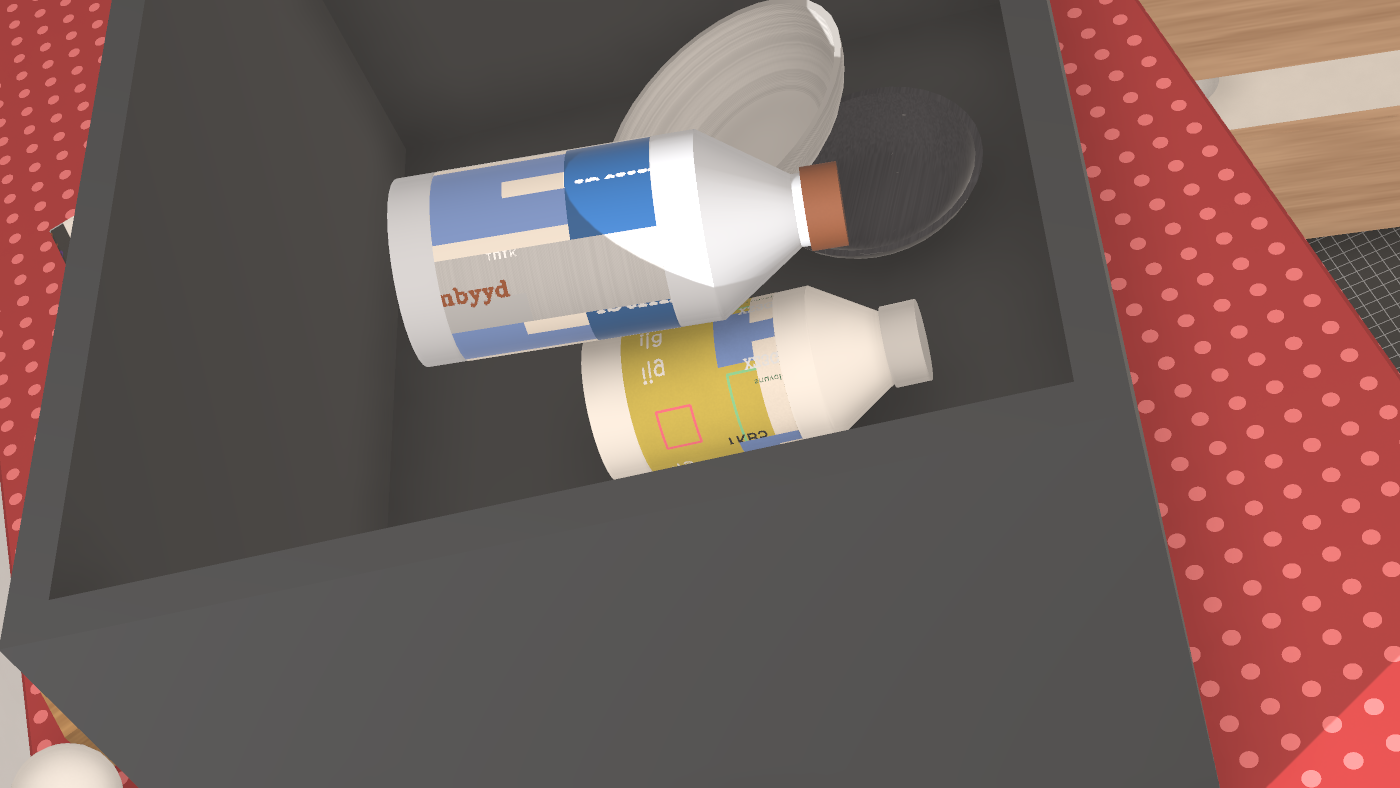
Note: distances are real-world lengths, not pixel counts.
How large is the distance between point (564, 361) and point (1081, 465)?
0.374 m

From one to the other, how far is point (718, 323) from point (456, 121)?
0.231 m

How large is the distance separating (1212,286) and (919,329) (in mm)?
114

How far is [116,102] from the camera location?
71.7cm

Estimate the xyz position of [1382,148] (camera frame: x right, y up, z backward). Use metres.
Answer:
(0.560, 0.202, -1.847)

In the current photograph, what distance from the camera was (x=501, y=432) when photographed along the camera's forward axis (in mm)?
880

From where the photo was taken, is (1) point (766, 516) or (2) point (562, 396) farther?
(2) point (562, 396)

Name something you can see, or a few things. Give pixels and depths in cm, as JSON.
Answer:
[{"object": "bottle", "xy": [596, 242], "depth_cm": 76.5}]

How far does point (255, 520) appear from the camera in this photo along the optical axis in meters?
0.743

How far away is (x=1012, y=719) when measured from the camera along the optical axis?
25.36 inches

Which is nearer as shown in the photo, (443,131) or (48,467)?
(48,467)

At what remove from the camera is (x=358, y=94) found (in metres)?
0.946

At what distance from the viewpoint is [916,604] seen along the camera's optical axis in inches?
23.43

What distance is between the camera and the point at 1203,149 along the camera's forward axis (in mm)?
869

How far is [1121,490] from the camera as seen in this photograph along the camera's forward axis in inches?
22.03

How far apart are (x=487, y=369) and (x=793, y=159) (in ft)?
0.510

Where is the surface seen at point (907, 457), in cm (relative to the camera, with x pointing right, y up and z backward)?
(5.0, -1.5, -54.6)

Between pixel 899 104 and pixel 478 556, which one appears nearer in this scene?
pixel 478 556
